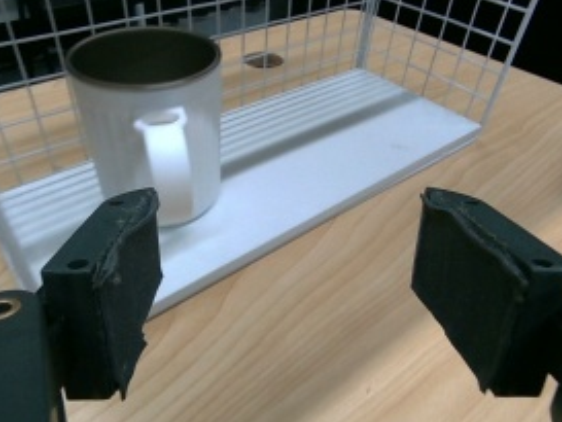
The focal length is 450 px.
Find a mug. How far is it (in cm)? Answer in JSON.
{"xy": [143, 71], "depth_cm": 29.0}
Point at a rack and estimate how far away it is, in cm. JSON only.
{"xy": [367, 66], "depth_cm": 49.6}
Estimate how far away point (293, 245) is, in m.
0.308
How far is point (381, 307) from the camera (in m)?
0.274
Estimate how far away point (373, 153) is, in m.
0.370
